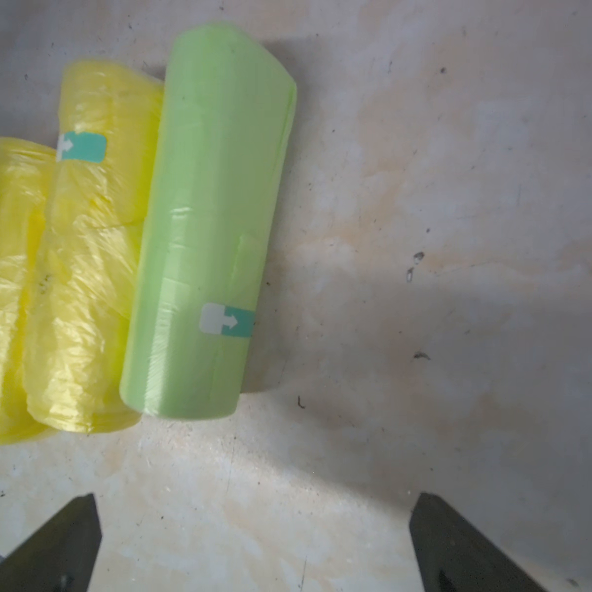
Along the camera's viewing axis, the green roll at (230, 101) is 109mm out.
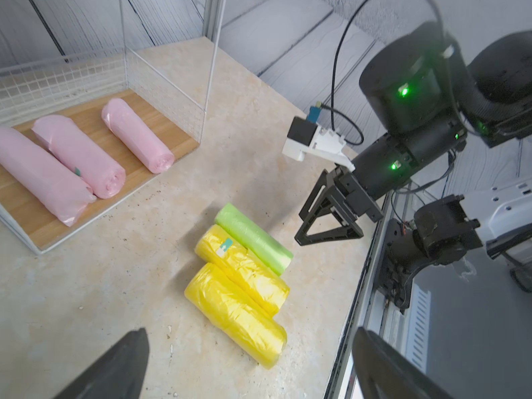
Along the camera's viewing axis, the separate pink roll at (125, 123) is 356mm out.
